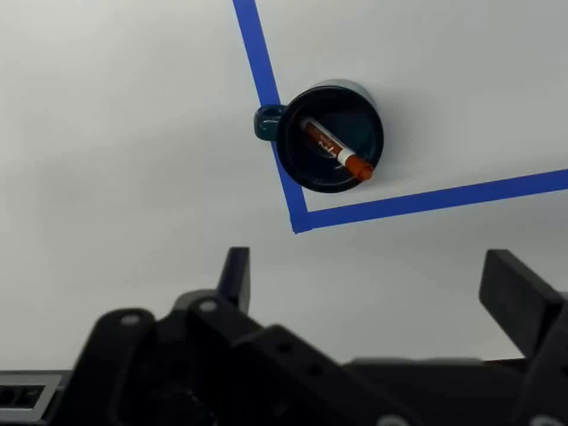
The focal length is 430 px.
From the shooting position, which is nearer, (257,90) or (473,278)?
(257,90)

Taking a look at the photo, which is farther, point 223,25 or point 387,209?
point 387,209

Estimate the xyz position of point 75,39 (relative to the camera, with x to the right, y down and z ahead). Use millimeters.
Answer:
(-244, -203, 508)

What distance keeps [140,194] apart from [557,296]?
0.530 m

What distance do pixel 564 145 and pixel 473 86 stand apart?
11.5 centimetres

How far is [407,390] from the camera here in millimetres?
88

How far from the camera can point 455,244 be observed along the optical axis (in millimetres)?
521

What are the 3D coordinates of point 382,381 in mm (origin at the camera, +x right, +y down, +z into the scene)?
(20, 35, 89)

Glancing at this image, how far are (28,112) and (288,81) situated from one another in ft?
1.127

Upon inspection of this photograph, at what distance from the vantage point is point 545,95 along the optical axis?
43.9 cm

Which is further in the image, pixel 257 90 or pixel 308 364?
pixel 257 90

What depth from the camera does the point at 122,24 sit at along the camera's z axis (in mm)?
490

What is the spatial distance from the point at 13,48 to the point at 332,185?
16.70 inches

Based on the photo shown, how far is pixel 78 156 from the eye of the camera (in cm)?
57.3

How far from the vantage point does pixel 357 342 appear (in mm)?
611

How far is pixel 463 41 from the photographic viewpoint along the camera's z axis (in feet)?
1.428

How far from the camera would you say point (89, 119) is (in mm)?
547
